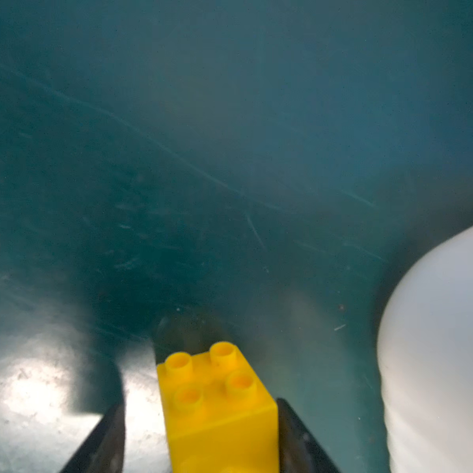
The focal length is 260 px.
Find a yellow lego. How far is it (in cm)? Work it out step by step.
Position in the image: (219, 406)
Endpoints: (165, 419), (275, 403)
Apparent size = sqrt((275 - 165)**2 + (419 - 403)**2) = 111 px
Physical size ~ 3.1 cm
Depth = focal length * physical size / apparent size = 260 * 3.1 / 111 = 7.3 cm
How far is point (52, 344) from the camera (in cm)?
8.7
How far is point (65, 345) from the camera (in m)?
0.088
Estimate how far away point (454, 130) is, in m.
0.104
